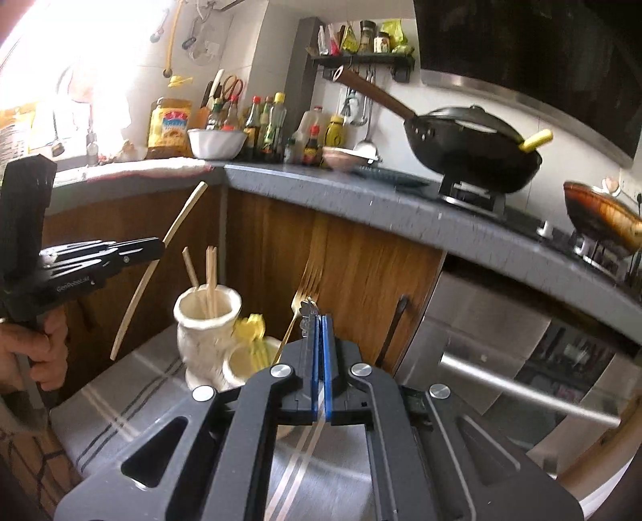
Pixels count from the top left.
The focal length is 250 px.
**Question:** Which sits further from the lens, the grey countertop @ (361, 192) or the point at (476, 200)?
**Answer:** The point at (476, 200) is further away.

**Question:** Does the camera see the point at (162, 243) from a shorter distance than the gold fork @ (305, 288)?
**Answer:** yep

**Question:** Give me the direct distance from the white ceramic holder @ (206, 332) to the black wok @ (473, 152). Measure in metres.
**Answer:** Close to 0.519 metres.

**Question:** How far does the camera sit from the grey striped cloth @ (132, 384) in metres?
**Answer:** Approximately 0.271 metres.

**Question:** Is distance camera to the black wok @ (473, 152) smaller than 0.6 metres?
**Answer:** yep

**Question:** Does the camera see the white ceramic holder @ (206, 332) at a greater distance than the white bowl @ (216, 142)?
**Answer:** nope

